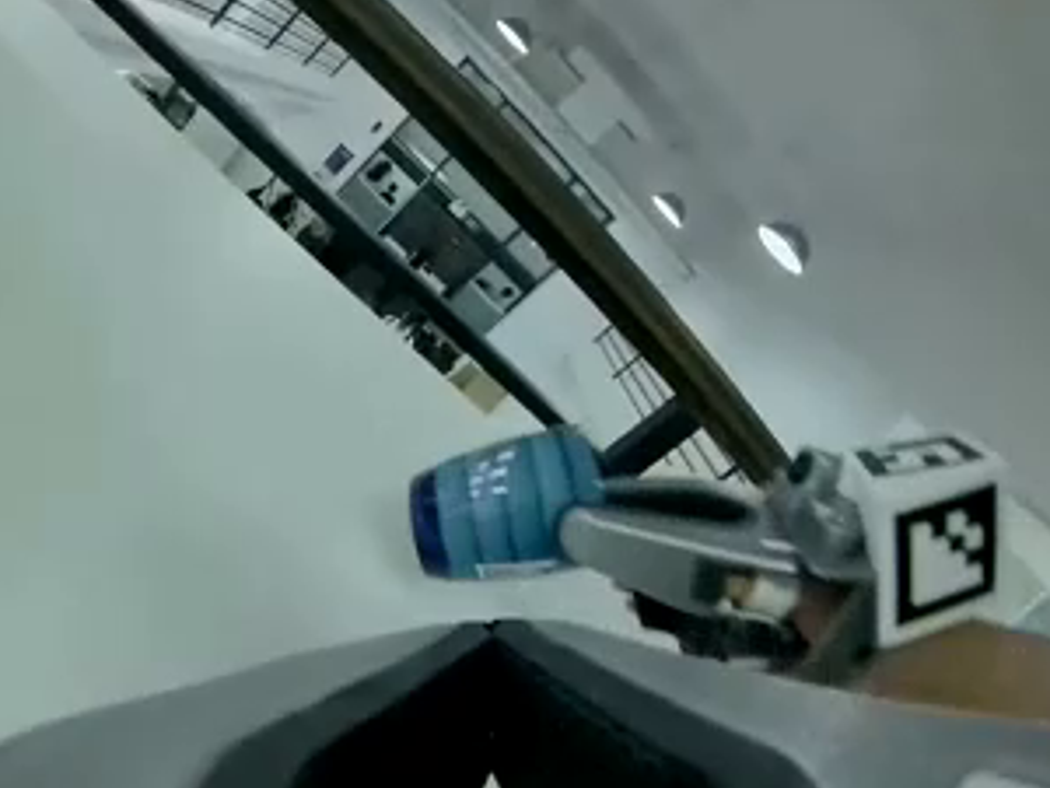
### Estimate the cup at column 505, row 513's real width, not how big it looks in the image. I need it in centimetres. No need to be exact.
7 cm.

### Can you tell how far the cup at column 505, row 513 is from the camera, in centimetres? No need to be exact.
26 cm.

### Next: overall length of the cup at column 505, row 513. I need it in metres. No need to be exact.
0.10 m.

